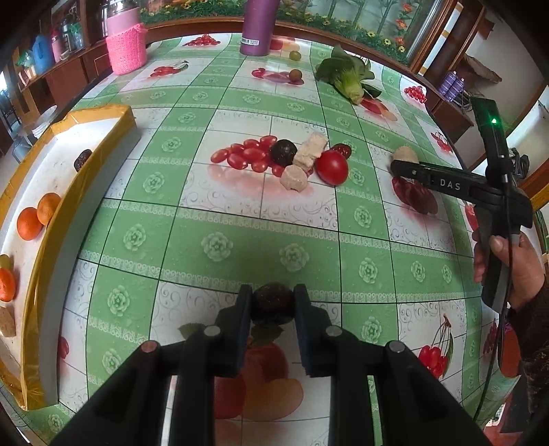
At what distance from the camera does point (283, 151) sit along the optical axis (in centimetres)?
17.5

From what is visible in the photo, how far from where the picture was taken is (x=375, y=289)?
6.27 inches

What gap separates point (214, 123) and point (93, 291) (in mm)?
202

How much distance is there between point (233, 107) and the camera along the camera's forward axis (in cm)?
22.0

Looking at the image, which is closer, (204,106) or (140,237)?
(140,237)

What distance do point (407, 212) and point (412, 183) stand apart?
60 millimetres

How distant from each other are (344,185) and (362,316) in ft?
0.41

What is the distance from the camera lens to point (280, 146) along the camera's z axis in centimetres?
17.5

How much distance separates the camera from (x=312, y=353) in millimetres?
66

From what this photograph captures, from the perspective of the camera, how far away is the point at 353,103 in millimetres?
284

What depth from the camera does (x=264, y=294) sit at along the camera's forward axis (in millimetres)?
109

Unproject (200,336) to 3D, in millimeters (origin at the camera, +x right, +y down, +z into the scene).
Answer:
(-26, 37, 70)

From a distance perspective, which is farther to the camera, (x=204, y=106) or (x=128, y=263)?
(x=204, y=106)

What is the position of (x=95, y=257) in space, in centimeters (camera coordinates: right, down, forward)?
(-14.2, 1.7, 12.6)

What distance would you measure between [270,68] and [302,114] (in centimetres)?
15.8

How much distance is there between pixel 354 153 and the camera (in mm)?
222

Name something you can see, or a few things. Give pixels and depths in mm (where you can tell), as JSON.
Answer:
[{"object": "red tomato", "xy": [332, 167], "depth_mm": 171}, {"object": "yellow-rimmed tray", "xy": [93, 161]}, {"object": "dark round fruit", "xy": [273, 304], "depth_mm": 106}, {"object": "red date", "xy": [342, 150]}, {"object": "dark plum", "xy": [283, 152], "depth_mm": 175}]

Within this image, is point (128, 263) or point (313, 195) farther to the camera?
point (313, 195)
